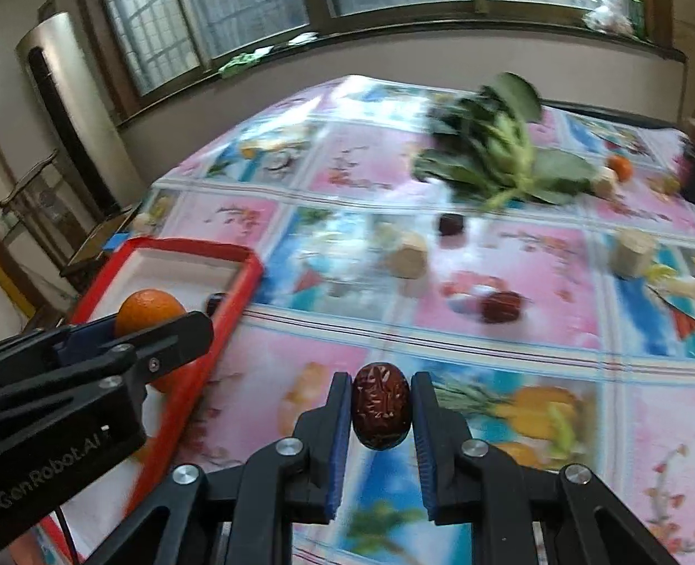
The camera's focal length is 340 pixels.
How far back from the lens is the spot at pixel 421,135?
The spot at pixel 421,135 sits about 0.368 m away.
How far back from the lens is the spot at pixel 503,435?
The spot at pixel 503,435 sits about 0.149 m away.
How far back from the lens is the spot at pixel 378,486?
The spot at pixel 378,486 sits about 0.149 m away.
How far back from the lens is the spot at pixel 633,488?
The spot at pixel 633,488 sits about 0.102 m away.
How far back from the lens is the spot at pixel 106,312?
The spot at pixel 106,312 sits about 0.297 m away.
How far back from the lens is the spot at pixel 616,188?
The spot at pixel 616,188 sits about 0.257 m away.
